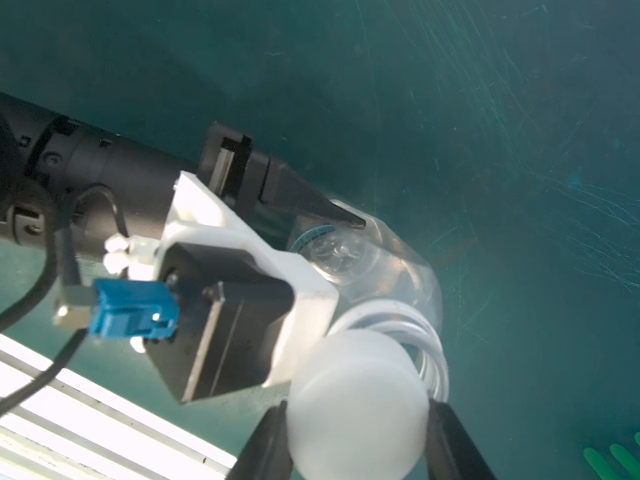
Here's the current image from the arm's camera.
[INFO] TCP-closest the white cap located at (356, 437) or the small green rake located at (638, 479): the white cap
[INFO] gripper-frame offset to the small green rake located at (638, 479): right by 0.259 m, down by 0.226 m, forward by 0.116 m
